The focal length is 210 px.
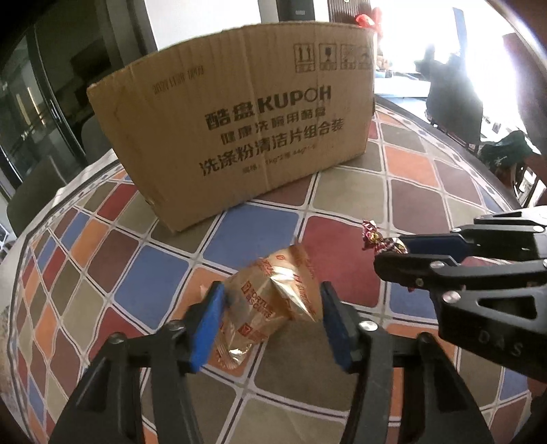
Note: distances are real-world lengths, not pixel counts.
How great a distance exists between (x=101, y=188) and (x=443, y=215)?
50.1cm

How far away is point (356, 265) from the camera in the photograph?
14.9cm

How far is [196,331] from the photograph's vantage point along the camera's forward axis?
7.4 centimetres

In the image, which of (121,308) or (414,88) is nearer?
(121,308)

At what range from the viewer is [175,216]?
167 millimetres

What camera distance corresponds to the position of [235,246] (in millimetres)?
173

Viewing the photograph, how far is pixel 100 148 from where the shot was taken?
1.240 feet

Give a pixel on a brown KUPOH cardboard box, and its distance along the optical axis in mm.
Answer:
(239, 126), 135 mm

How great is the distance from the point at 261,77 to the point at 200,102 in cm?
4.3

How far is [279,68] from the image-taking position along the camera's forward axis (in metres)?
0.111

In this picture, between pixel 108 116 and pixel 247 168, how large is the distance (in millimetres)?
115

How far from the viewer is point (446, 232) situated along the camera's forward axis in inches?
5.91

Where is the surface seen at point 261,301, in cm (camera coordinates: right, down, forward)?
(-0.5, 3.6, 10.6)

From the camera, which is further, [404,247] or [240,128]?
[240,128]

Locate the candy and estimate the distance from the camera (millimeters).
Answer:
(379, 239), 121 millimeters

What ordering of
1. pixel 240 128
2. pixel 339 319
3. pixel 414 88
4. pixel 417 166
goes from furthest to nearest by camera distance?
pixel 414 88 > pixel 417 166 > pixel 240 128 > pixel 339 319

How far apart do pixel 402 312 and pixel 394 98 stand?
122.38 inches

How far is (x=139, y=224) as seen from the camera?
20.7 centimetres

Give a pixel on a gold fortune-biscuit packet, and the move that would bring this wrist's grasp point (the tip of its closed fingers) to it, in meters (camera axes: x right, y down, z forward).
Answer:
(273, 290), offset (0.002, -0.005, -0.024)

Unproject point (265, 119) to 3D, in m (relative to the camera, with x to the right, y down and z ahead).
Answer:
(-0.004, -0.083, 0.139)
